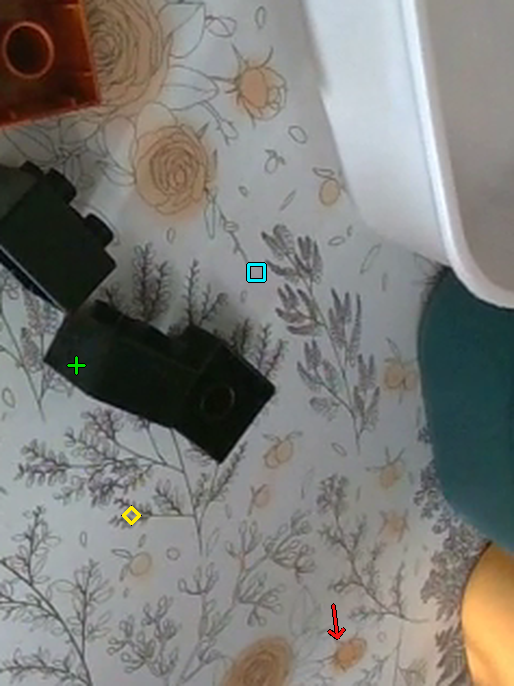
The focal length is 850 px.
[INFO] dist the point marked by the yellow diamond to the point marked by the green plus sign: 7.4 cm
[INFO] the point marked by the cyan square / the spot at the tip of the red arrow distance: 18.8 cm
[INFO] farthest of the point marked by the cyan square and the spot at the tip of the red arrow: The spot at the tip of the red arrow
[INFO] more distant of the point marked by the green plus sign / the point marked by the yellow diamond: The point marked by the yellow diamond
